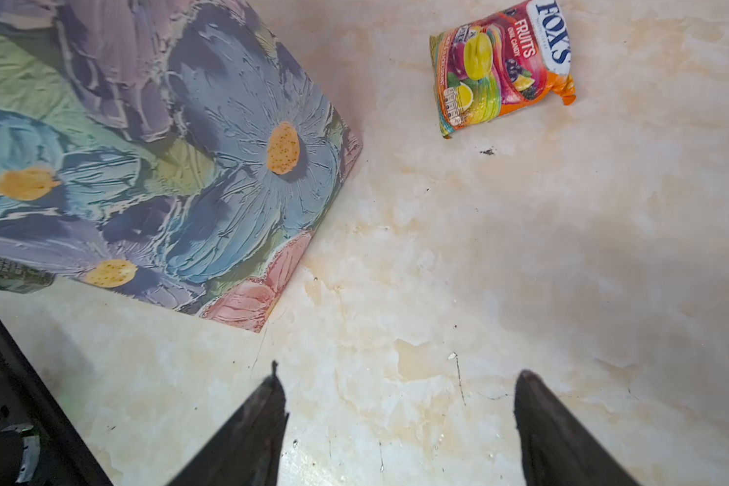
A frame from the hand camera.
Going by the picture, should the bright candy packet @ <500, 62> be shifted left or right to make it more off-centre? right
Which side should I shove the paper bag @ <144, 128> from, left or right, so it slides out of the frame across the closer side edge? right
